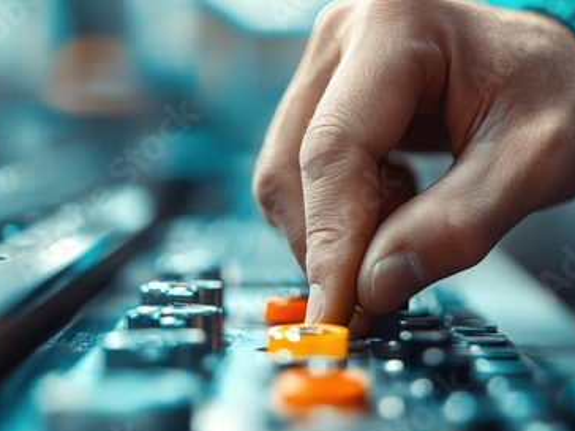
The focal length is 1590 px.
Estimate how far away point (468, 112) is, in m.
0.49
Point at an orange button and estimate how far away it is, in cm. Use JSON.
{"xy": [318, 390], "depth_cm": 34.6}
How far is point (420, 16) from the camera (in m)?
0.48
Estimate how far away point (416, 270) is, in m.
0.45
